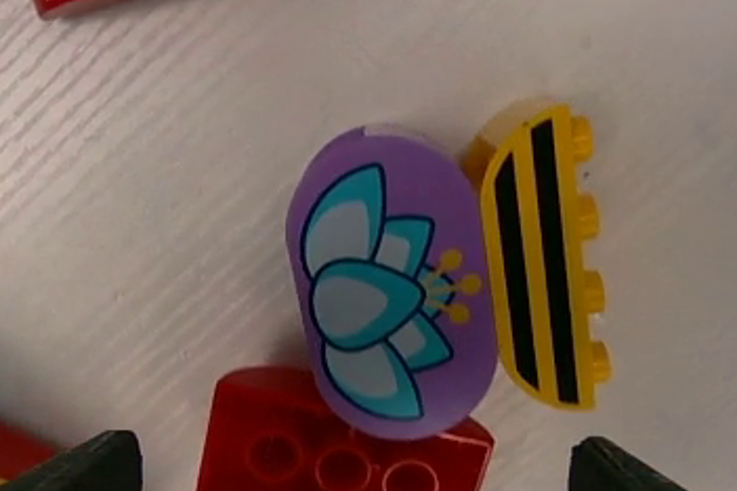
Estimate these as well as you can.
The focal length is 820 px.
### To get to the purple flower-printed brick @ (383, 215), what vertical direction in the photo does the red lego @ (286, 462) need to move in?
Up

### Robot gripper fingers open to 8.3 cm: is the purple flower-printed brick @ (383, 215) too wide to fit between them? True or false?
False

